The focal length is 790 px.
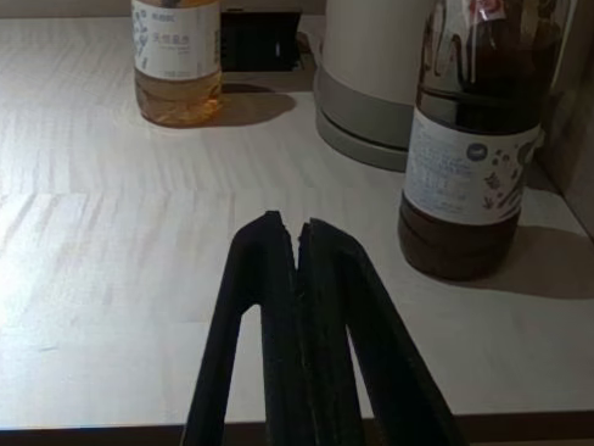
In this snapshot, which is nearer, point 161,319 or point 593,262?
point 161,319

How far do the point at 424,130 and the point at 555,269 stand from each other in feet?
0.390

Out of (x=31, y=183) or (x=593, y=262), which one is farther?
(x=31, y=183)

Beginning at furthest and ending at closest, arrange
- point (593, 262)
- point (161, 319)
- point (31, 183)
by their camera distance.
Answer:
point (31, 183)
point (593, 262)
point (161, 319)

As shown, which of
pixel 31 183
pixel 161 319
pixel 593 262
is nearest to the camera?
pixel 161 319

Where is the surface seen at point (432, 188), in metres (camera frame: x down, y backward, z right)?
(-0.017, -0.418, 0.069)

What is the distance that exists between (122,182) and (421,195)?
20.3cm

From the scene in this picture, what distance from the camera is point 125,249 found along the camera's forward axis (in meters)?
0.456

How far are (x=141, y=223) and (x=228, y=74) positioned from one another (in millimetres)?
224

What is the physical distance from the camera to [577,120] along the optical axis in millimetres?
496

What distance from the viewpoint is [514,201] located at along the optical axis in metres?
0.422

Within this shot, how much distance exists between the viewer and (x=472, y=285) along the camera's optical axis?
444 mm

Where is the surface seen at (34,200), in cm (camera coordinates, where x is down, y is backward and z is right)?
(-1.4, -49.5, -16.9)

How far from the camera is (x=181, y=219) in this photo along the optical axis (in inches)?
19.11

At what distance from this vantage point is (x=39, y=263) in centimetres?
44.1

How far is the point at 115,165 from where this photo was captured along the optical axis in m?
0.535

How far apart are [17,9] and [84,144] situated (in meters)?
0.271

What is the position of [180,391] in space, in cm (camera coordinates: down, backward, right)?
(8.0, -36.7, -5.6)

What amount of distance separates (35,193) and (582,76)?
1.134 ft

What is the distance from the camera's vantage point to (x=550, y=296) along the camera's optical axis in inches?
17.30

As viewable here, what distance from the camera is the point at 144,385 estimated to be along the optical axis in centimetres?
36.8

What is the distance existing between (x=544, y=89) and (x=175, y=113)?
0.918ft
